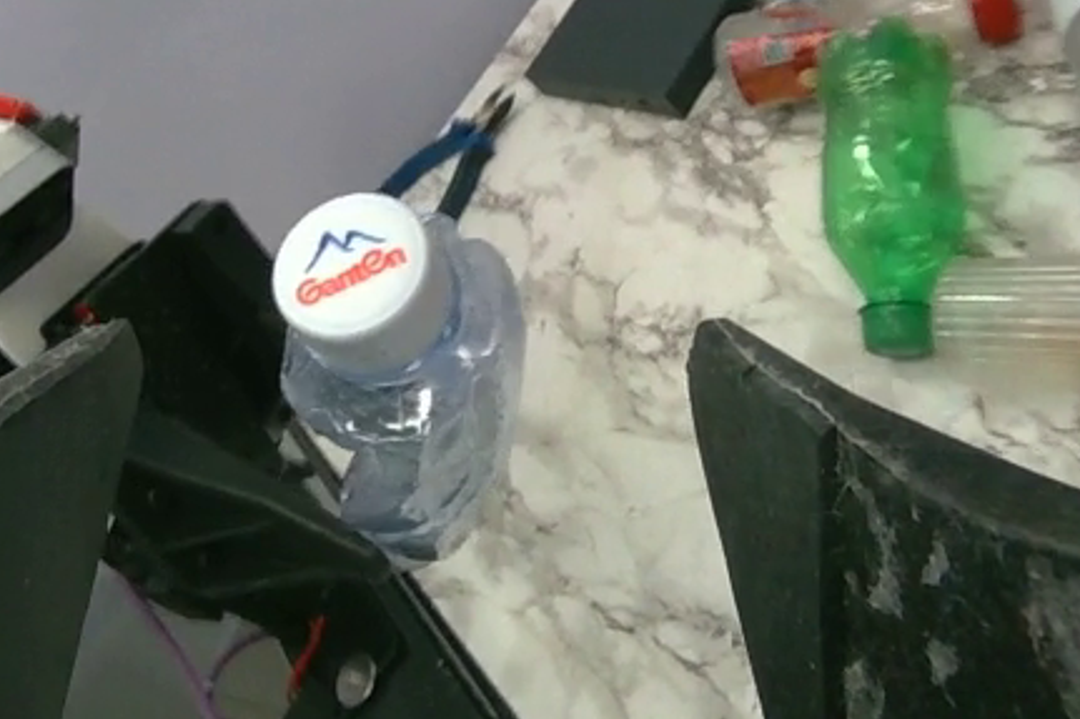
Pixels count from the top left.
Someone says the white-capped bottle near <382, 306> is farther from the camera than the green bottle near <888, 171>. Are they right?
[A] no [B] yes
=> A
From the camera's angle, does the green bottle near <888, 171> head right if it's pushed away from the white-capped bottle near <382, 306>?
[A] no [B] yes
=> B
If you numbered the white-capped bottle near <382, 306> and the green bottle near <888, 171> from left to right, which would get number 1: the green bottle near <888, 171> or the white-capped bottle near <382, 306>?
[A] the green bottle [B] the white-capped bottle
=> B
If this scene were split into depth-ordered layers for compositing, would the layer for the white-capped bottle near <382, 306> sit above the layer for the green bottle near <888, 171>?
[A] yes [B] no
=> A
